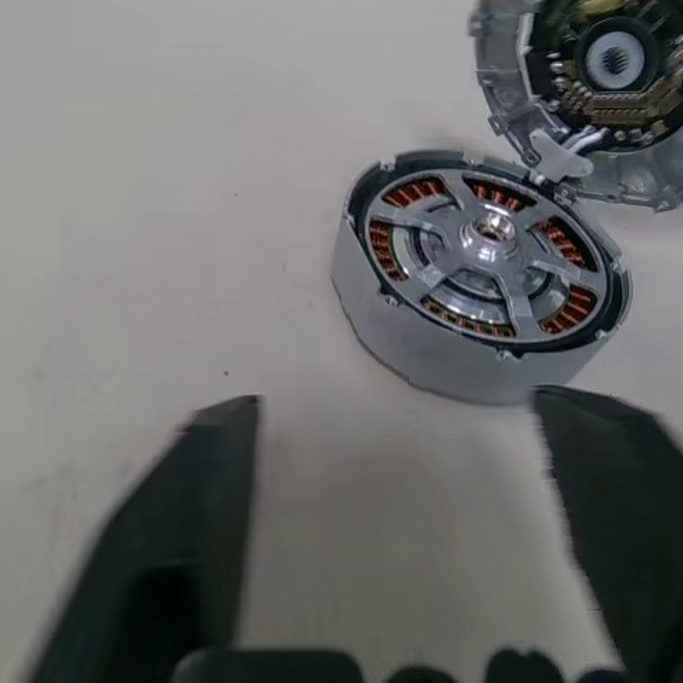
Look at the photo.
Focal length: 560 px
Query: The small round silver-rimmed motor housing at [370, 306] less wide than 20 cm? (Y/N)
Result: Y.
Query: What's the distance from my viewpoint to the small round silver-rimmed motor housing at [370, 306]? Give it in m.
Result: ~0.157 m.
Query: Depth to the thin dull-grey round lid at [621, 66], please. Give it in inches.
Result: ~6.4 in.
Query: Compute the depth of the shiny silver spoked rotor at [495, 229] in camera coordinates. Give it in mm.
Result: ~169 mm.
